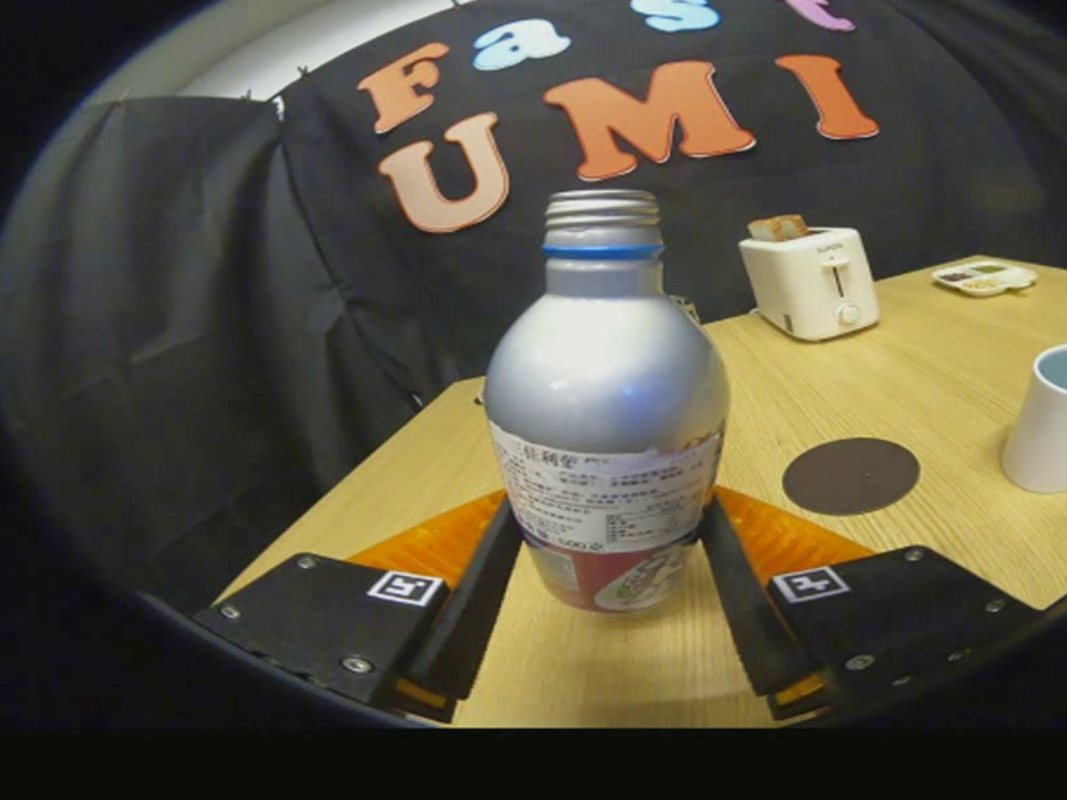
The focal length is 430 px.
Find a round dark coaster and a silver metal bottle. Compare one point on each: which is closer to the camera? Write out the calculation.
Round dark coaster: at (851, 475), depth ≈ 23.4 cm
Silver metal bottle: at (606, 392), depth ≈ 9.1 cm
Comparison: 9.1 < 23.4
Closer to the camera: silver metal bottle
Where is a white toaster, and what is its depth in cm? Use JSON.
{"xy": [813, 280], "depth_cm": 44.6}
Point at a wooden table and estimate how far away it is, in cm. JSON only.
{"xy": [930, 378], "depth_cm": 29.5}
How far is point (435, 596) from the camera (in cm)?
7.0
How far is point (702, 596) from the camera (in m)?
0.176
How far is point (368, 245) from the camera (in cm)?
83.2
